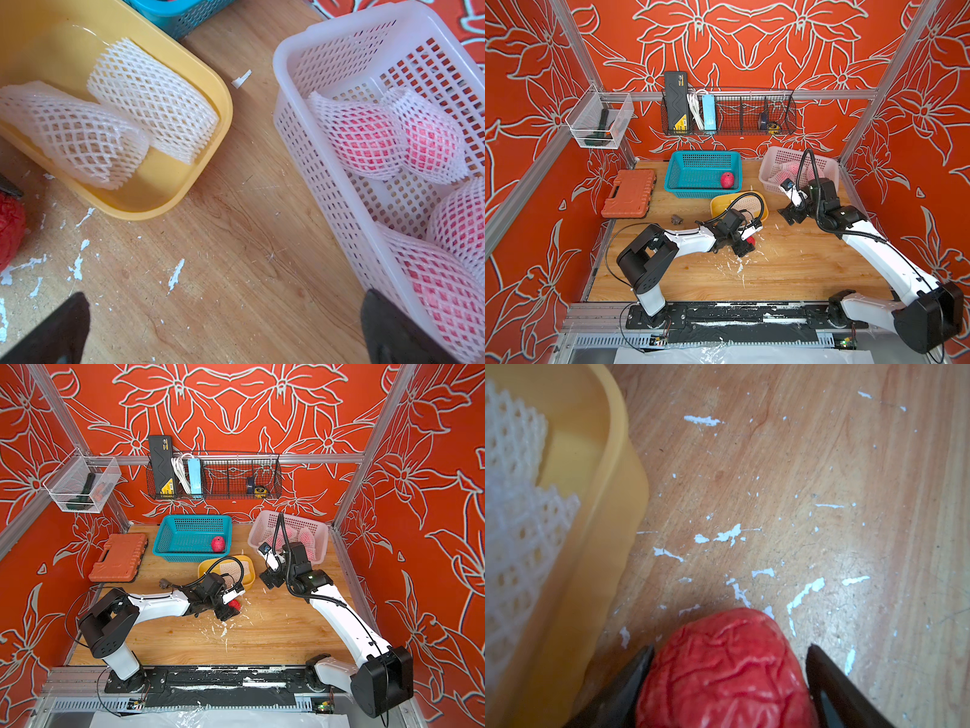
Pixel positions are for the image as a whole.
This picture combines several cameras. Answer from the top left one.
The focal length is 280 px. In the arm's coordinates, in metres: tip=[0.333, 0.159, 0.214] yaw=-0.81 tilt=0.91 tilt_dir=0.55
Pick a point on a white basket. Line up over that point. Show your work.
White basket: at (311, 37)
Going straight down, the gripper lands at: (172, 288)
Gap right in the image ≈ 0.111 m
Gap up in the image ≈ 0.222 m
Image right, in the arm's axes = (cos(yaw), sin(yaw)) = (cos(-0.81), sin(-0.81)) = (0.689, -0.724)
Image up, in the arm's axes = (-sin(yaw), cos(yaw)) = (0.724, 0.689)
Move = gap right · image right + gap up · image up = 0.111 · (0.689, -0.724) + 0.222 · (0.724, 0.689) = (0.237, 0.073) m
Target = tip + move = (0.333, 0.159) + (0.237, 0.073) = (0.570, 0.232) m
Length of the move = √(0.237² + 0.073²) = 0.248 m
Already lined up (within 0.02 m)? 0.248 ≥ 0.02, so no
